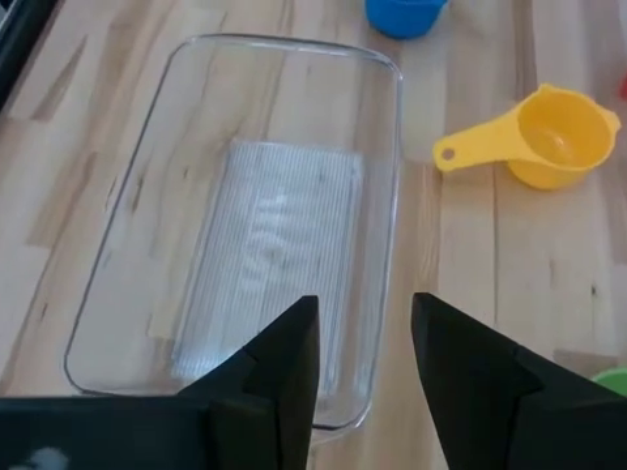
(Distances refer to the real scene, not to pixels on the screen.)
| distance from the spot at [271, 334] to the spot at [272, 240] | 262 millimetres |
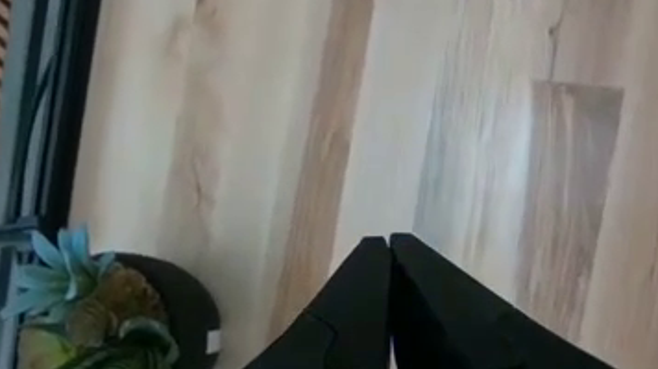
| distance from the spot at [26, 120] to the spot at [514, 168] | 363 millimetres |
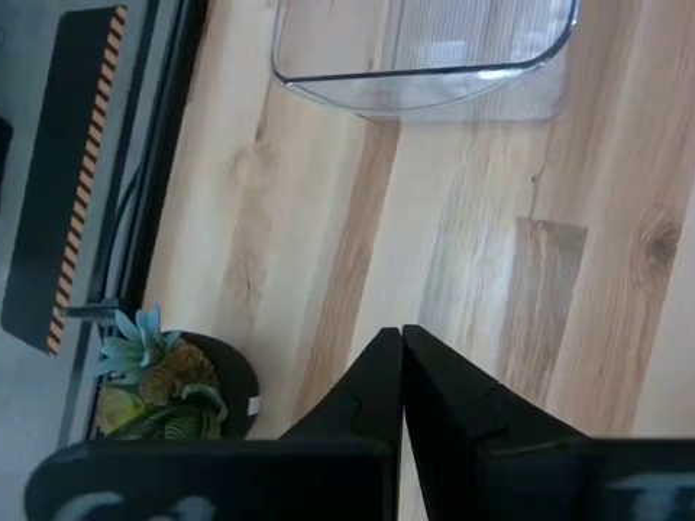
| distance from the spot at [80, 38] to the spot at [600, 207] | 2449 millimetres |
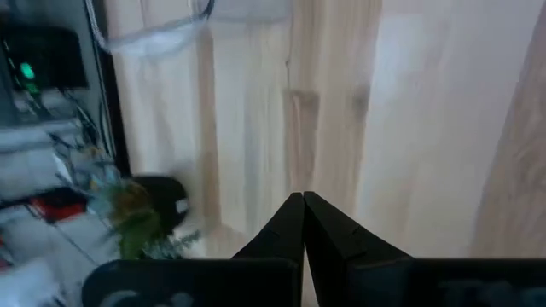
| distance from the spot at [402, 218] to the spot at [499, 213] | 65 millimetres |
